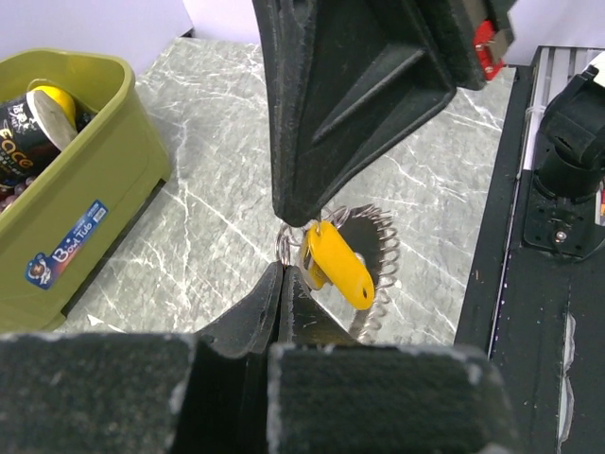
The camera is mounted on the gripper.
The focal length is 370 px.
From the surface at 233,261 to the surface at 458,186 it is 31.1 centimetres.
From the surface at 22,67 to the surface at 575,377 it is 80.5 centimetres.
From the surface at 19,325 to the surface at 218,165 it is 33.3 centimetres.
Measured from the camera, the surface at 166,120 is 67.3 centimetres away.
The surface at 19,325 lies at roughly 42.6 centimetres from the camera.
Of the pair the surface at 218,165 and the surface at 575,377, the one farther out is the surface at 218,165.
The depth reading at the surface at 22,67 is 55.0 centimetres.
